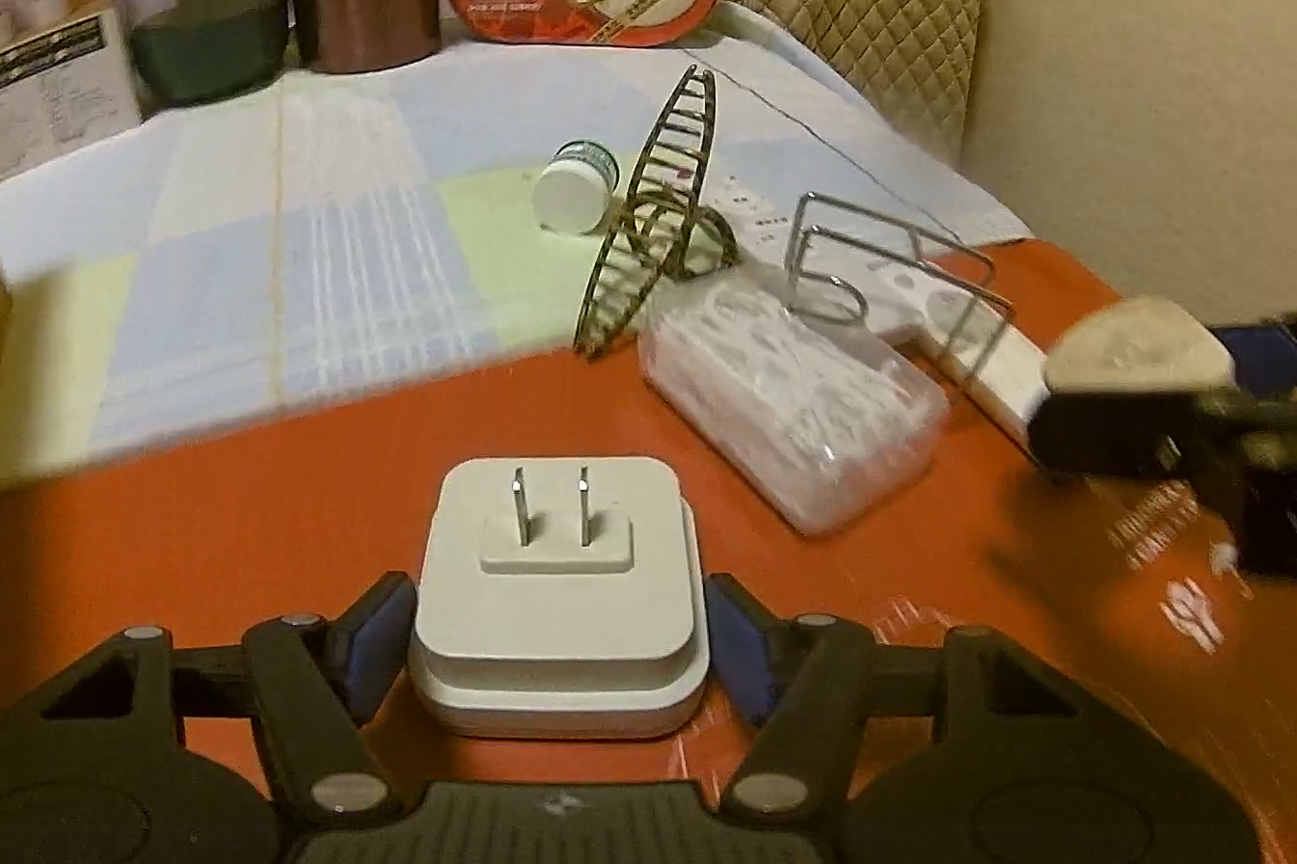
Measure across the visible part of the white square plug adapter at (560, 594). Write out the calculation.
Real size ≈ 6.1 cm
Edges: (560, 457), (560, 738)
Size in pixels = 738 - 457 = 281 px
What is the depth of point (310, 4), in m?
0.430
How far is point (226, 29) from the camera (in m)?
0.403
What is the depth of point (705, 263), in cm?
27.5
